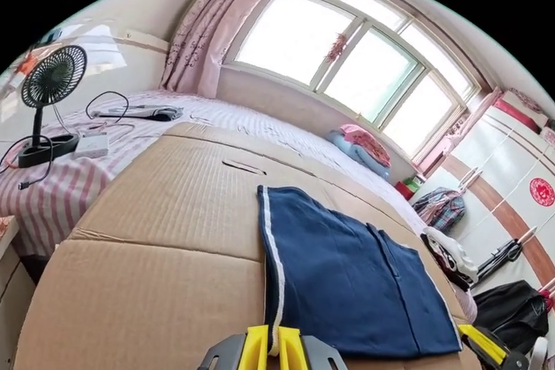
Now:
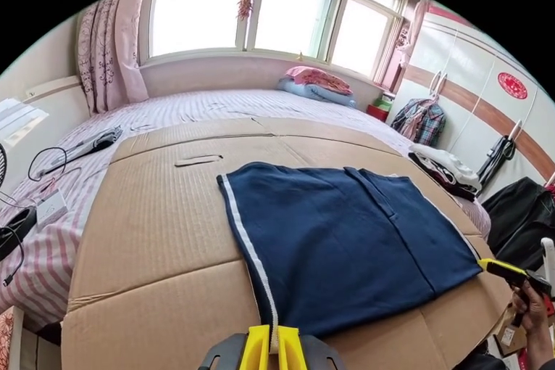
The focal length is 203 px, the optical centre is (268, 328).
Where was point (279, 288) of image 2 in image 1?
[291, 294]
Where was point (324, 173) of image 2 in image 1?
[349, 221]
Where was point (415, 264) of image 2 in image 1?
[408, 323]
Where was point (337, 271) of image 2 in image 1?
[343, 304]
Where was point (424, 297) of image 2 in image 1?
[409, 352]
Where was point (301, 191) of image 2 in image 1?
[327, 228]
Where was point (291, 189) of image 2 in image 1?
[320, 222]
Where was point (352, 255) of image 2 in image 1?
[358, 295]
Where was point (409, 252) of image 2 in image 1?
[404, 311]
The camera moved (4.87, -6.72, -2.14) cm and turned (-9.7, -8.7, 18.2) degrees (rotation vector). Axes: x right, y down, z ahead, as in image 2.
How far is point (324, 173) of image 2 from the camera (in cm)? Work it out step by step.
Same point in image 1: (349, 221)
Lens distortion: too large to triangulate
Depth by eye ≈ 57.6 cm
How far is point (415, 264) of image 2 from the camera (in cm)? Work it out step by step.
Same point in image 1: (408, 323)
Lens distortion: too large to triangulate
Depth by eye ≈ 48.6 cm
